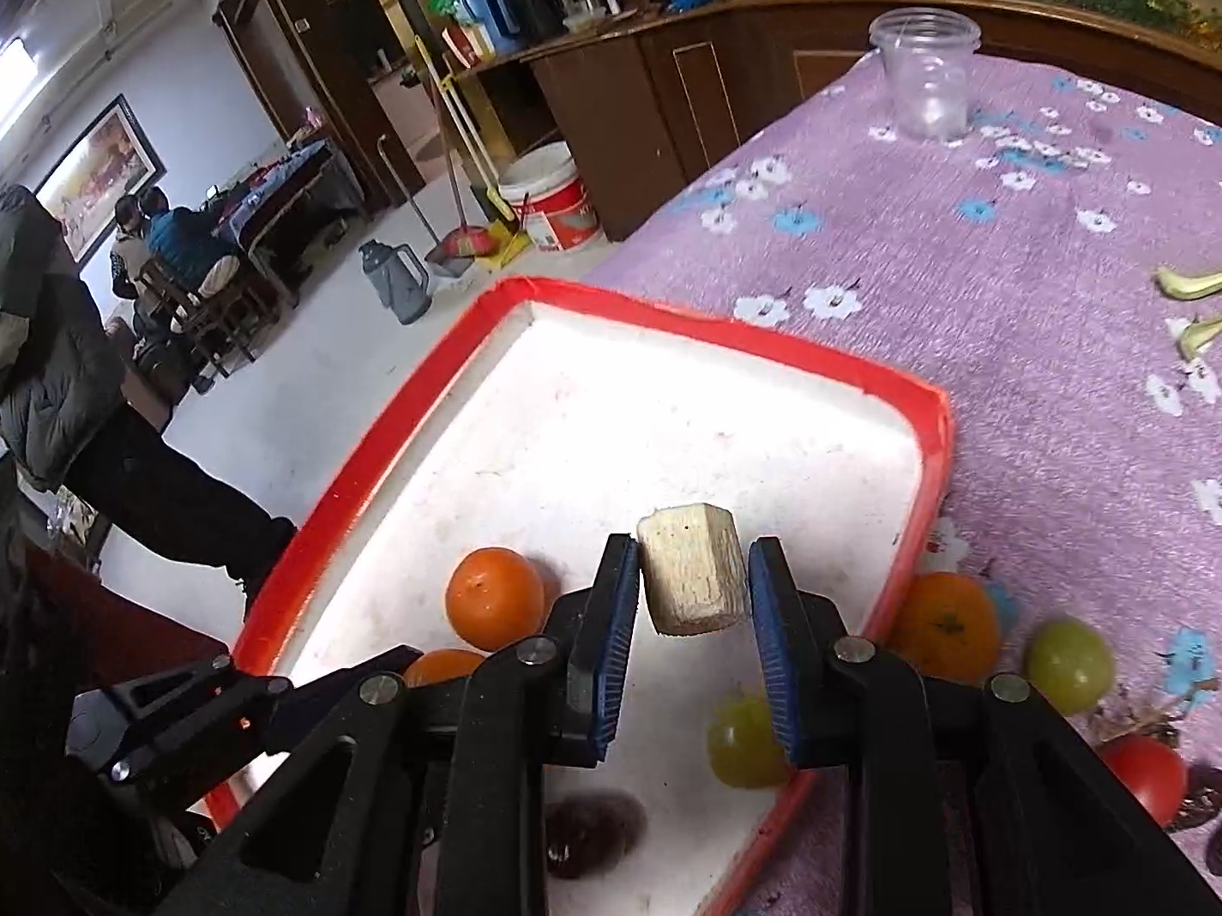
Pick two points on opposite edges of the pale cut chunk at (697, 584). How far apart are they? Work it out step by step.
Actual size ~ 3.0 cm
Edges: (684, 505), (705, 633)
Size in pixels = sqrt((705 - 684)**2 + (633 - 505)**2) = 130 px
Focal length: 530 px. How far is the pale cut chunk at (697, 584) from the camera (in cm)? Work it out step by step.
Distance = focal length * actual size / size in pixels = 530 * 3.0 / 130 = 12.2 cm
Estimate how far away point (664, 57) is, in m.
1.09
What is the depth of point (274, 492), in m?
1.55
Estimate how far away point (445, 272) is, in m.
1.99
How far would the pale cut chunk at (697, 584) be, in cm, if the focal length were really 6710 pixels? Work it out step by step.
Distance = focal length * actual size / size in pixels = 6710 * 3.0 / 130 = 154.8 cm
